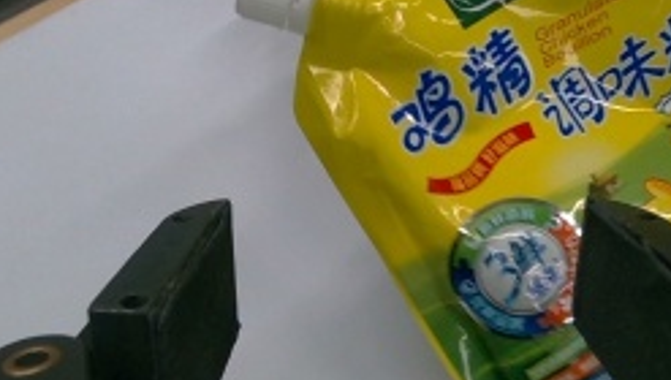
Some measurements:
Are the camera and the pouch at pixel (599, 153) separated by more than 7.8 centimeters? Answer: yes
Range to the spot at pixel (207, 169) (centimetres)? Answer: 30.1
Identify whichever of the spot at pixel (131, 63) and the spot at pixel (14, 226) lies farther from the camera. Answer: spot at pixel (131, 63)
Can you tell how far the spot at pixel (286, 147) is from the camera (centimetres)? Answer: 30.3
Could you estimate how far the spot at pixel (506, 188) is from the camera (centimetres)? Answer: 17.5
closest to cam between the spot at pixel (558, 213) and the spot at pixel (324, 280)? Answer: spot at pixel (558, 213)
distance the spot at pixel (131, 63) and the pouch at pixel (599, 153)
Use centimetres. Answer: 28.7
